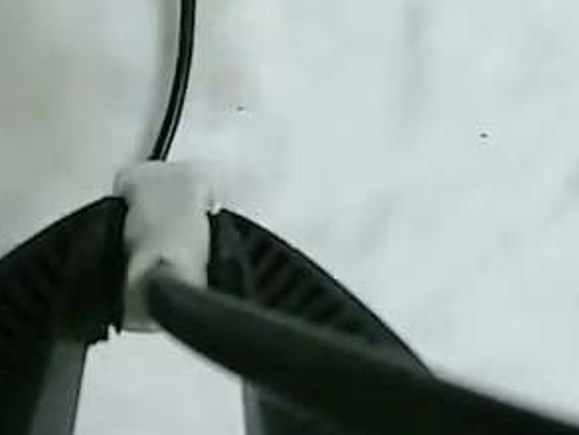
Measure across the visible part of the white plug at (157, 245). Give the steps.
True span ≈ 1.2 cm
Endpoints: (125, 248), (210, 241)
Span in the image = √((210 - 125)² + (248 - 241)²) = 85 px
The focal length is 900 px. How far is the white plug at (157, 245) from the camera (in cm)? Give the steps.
Distance = focal length · true span / span in the image = 900 · 1.2 / 85 = 12.7 cm
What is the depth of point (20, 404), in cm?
9.4
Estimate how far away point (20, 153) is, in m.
0.198
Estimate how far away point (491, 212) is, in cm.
18.6
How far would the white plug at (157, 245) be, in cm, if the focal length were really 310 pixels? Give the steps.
Distance = focal length · true span / span in the image = 310 · 1.2 / 85 = 4.4 cm
